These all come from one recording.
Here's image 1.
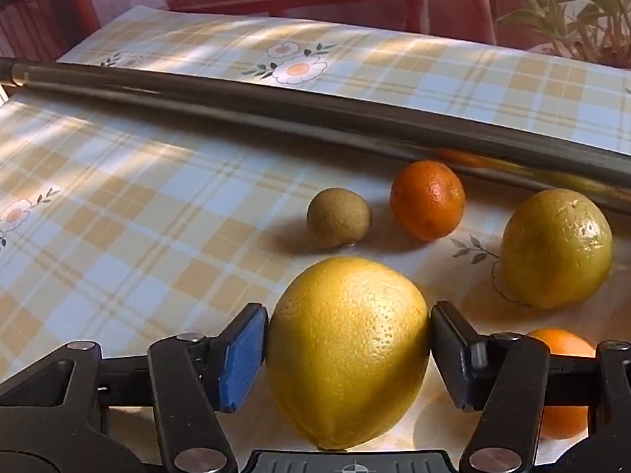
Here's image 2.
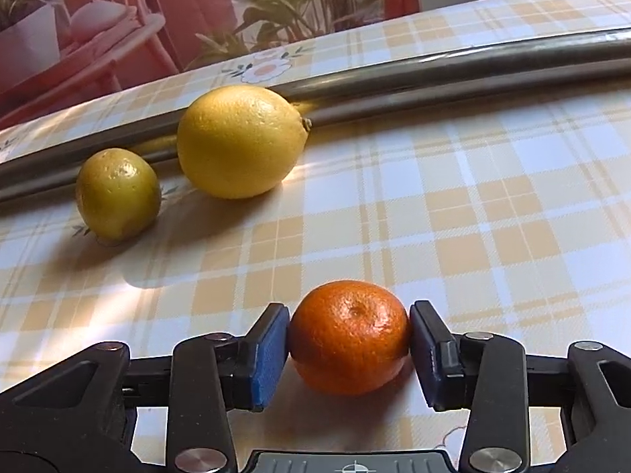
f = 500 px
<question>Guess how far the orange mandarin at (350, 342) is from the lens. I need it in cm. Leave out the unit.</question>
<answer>13.0</answer>
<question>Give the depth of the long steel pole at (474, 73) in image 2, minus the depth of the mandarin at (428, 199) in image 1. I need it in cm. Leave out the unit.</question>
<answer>4.3</answer>
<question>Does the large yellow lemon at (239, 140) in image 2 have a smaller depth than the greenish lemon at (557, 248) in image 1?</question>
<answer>Nope</answer>
